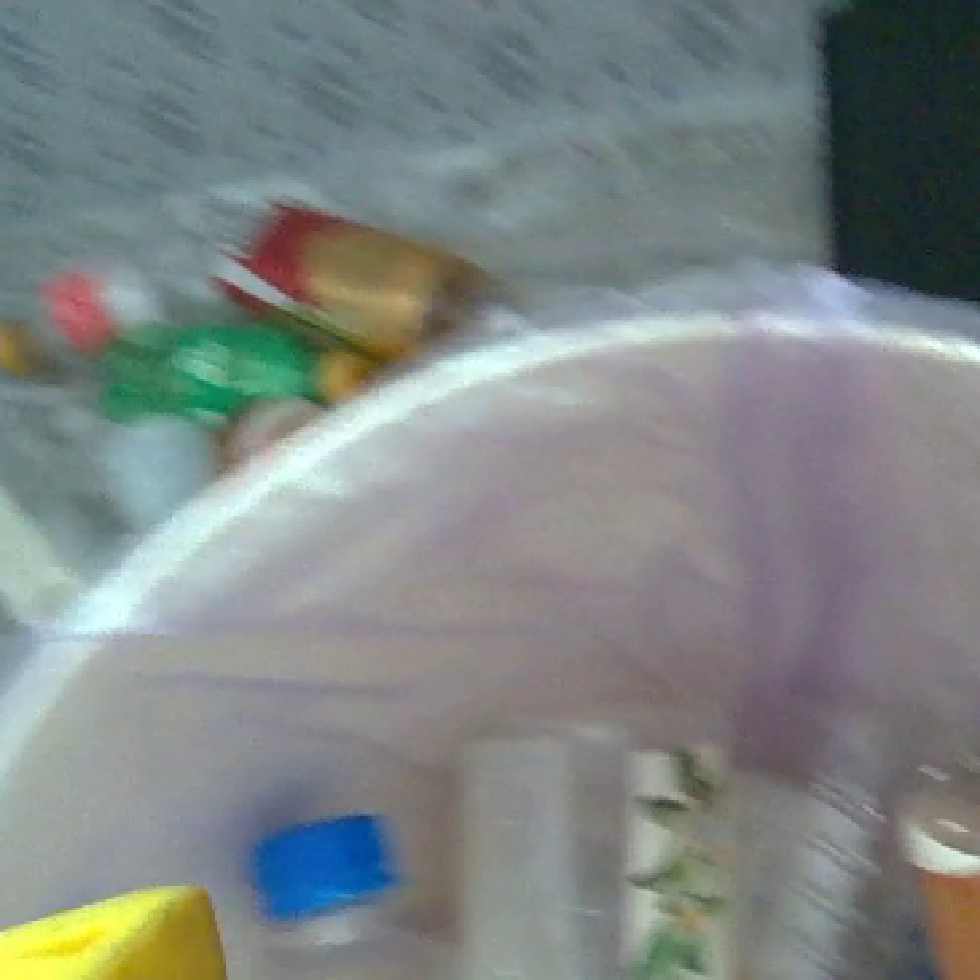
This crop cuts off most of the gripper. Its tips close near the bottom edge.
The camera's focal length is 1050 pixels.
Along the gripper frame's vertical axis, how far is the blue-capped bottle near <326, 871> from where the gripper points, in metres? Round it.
down: 0.09 metres
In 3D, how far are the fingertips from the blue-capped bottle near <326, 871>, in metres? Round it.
approximately 0.15 metres
